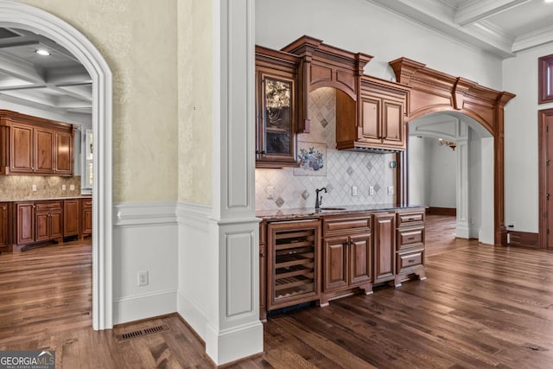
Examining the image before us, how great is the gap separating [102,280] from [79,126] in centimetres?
691

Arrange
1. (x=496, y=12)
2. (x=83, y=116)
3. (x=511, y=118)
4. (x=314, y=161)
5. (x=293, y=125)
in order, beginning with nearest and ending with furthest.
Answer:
(x=293, y=125) → (x=314, y=161) → (x=496, y=12) → (x=511, y=118) → (x=83, y=116)

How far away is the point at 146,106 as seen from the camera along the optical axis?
9.70ft

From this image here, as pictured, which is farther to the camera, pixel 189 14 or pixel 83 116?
pixel 83 116

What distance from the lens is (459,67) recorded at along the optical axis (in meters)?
5.93

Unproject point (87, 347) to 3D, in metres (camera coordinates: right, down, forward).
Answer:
(-1.36, 1.17, 2.45)

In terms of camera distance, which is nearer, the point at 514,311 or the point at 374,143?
the point at 514,311

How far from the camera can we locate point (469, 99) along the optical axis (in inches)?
235

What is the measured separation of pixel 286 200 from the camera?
384cm

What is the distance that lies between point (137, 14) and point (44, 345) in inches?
107

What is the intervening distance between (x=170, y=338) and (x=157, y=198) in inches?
45.3

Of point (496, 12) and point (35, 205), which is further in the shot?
point (35, 205)

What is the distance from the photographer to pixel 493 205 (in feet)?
21.5

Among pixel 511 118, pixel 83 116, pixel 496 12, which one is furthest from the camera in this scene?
pixel 83 116

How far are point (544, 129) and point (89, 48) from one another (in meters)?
7.23

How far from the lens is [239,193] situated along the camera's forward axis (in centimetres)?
236

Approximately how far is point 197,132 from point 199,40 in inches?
28.3

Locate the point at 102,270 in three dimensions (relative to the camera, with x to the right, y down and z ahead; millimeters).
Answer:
(-1397, 693, 2734)

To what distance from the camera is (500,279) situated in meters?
4.18

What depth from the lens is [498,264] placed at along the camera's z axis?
498 centimetres

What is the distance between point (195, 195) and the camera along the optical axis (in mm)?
2740

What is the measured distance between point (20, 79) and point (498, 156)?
8.74 meters

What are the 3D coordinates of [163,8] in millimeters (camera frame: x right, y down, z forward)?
(-1009, -1578, 3051)
